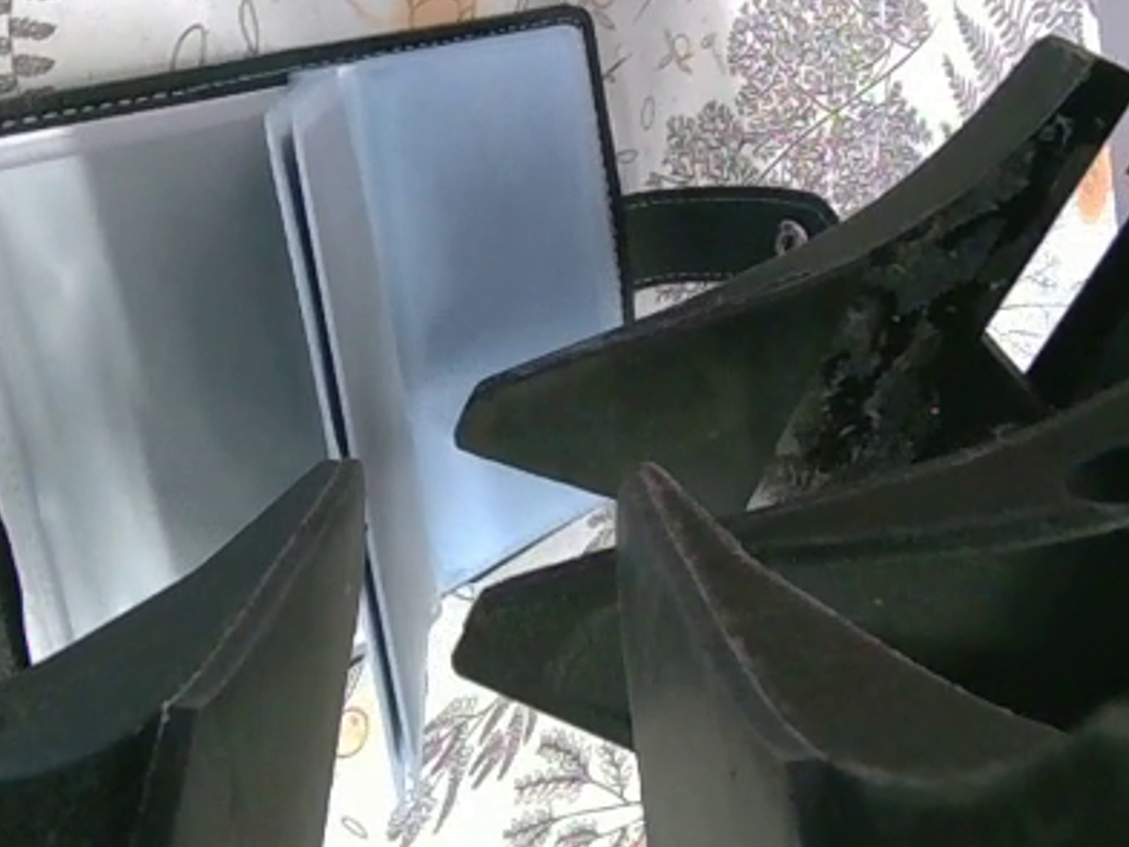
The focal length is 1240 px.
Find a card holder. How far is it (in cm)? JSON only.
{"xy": [110, 383], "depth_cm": 18.0}
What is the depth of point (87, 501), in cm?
17.8
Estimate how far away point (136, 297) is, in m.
0.182
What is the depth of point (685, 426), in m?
0.213
